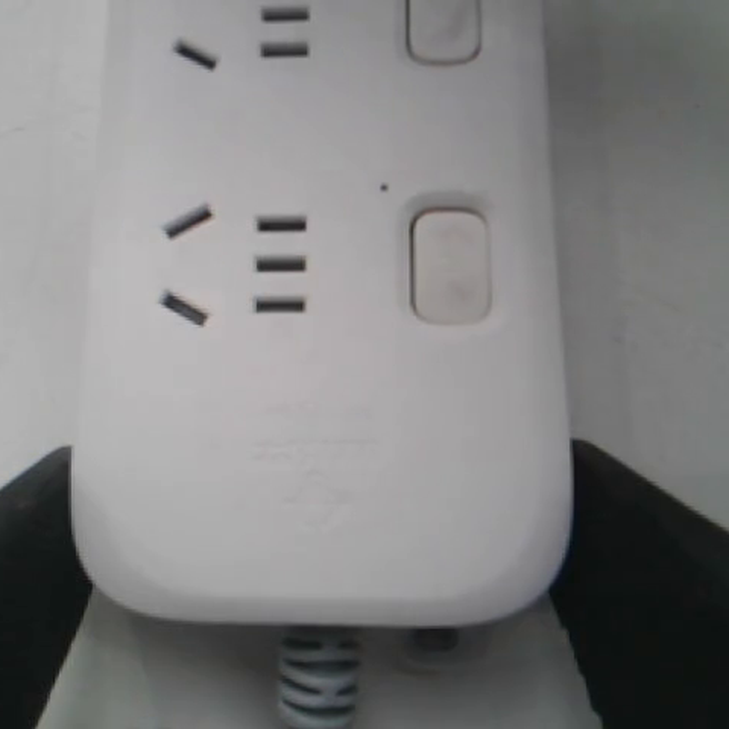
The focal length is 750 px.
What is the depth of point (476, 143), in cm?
11.4
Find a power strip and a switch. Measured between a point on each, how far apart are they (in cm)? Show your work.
Power strip: pixel (324, 439), depth: about 10.5 cm
Switch: pixel (448, 239), depth: about 11.1 cm
Gap in the image plane: about 3.4 cm
Depth gap = 11.1 - 10.5 = 0.6 cm
Distance = sqrt(gap in the image plane^2 + depth gap^2) = sqrt(3.4^2 + 0.6^2) = 3.5 cm
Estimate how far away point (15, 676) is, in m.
0.097
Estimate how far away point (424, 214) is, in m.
0.112
